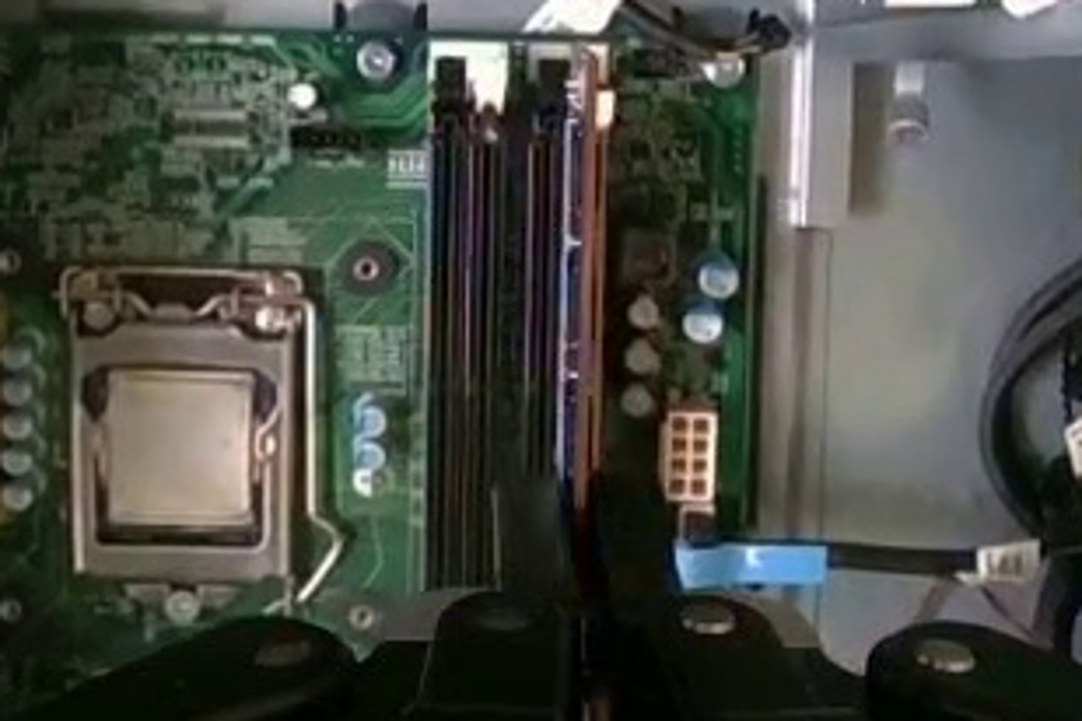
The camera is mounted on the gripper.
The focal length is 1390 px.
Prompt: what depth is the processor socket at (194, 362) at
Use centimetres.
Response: 28.8

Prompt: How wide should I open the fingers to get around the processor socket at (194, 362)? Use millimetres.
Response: 48

